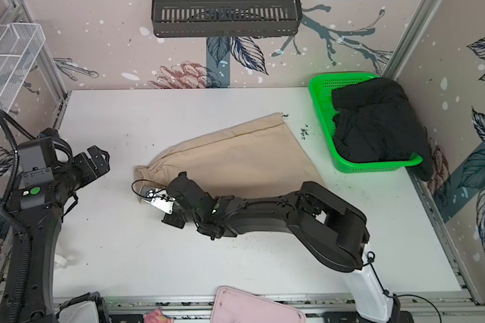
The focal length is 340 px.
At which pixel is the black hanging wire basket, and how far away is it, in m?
(191, 11), 0.953 m
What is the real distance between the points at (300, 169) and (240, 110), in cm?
29.4
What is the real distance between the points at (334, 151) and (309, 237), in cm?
49.5
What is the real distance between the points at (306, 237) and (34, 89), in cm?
98.1
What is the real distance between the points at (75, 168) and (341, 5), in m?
0.880
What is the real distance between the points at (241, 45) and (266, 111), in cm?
24.4
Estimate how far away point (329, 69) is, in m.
1.210
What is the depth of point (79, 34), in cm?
108.6
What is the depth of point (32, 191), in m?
0.558
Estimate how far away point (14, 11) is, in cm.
95.3
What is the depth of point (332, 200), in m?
0.560
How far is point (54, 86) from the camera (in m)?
1.204
